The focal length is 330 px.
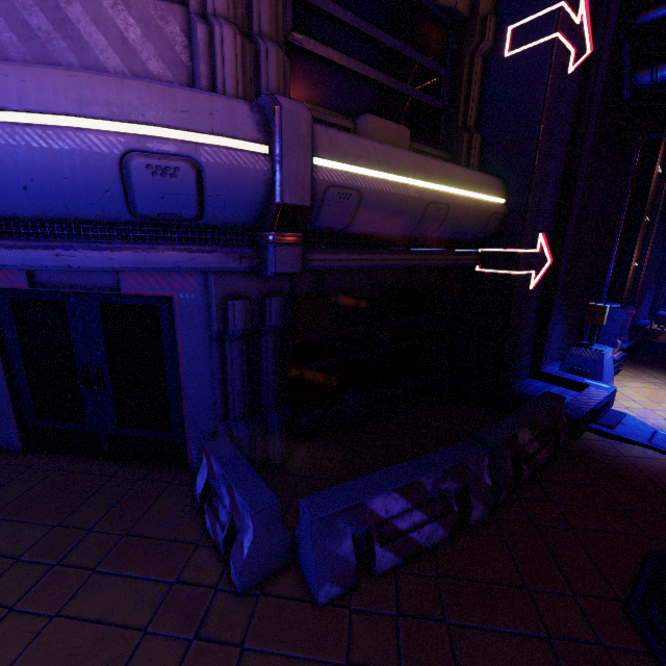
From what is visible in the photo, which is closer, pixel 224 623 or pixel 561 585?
pixel 224 623

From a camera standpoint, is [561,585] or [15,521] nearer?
[561,585]

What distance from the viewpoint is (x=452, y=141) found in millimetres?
6543

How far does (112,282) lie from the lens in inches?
174

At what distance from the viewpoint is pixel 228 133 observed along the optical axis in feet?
10.1

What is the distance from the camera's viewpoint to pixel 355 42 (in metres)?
5.03

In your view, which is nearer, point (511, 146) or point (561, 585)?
point (561, 585)

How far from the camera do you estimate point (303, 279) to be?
16.4ft

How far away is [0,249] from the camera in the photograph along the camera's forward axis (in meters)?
3.12

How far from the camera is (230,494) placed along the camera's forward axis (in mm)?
3543

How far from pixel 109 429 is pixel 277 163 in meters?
4.58

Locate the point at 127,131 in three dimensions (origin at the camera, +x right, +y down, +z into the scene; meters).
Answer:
(-1.74, -1.70, 2.81)

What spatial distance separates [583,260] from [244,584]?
448 inches

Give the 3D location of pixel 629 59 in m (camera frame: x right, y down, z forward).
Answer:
(7.08, -6.54, 7.97)

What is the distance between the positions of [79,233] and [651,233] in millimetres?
17579

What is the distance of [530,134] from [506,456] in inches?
217

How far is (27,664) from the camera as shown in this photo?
267 centimetres

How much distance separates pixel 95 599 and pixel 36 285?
12.9 ft

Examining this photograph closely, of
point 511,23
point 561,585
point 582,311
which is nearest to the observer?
point 561,585

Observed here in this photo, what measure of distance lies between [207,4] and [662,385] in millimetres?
12222

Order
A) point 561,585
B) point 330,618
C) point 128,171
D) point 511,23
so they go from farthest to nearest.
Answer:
point 511,23, point 561,585, point 330,618, point 128,171

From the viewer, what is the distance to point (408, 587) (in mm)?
3363

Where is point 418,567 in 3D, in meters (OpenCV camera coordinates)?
(0.92, 2.52, 3.57)
